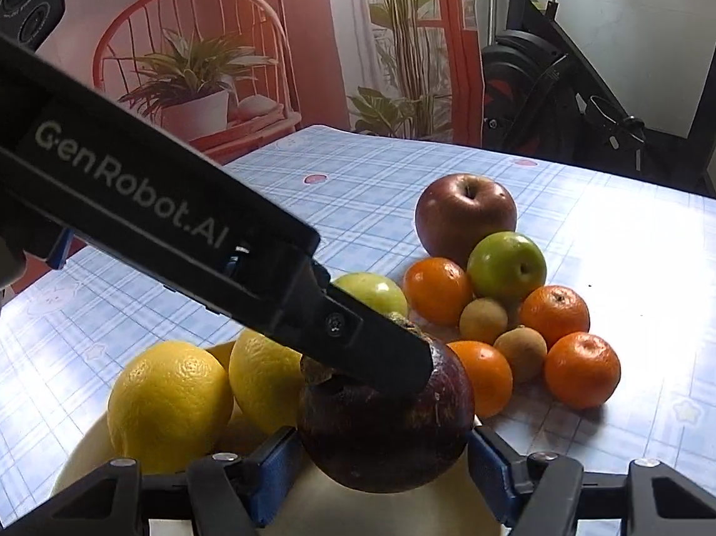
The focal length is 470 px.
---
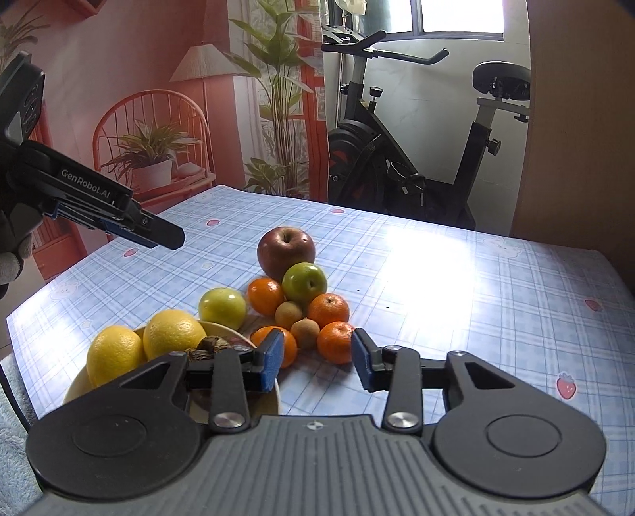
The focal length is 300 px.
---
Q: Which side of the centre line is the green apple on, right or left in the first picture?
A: right
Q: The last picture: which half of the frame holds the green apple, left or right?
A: left
